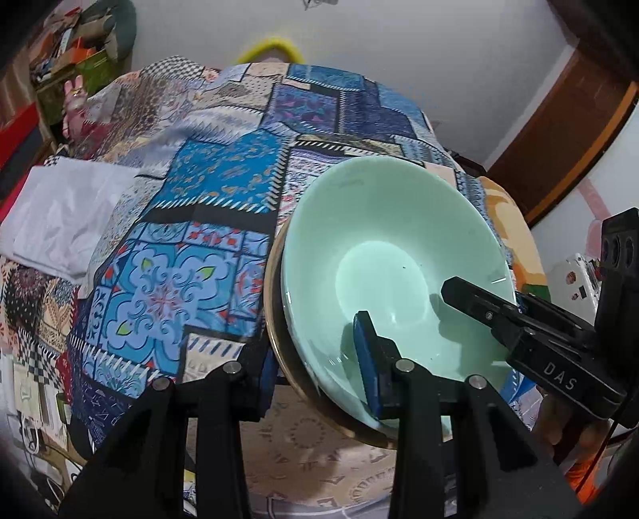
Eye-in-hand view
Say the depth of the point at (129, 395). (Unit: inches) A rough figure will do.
5 inches
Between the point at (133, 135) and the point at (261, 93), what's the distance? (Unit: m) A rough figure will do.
0.40 metres
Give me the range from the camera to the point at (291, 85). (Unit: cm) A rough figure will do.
59 centimetres
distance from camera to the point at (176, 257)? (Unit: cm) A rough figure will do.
22 centimetres
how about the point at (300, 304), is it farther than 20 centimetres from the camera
no
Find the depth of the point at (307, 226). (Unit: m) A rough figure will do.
0.11 metres
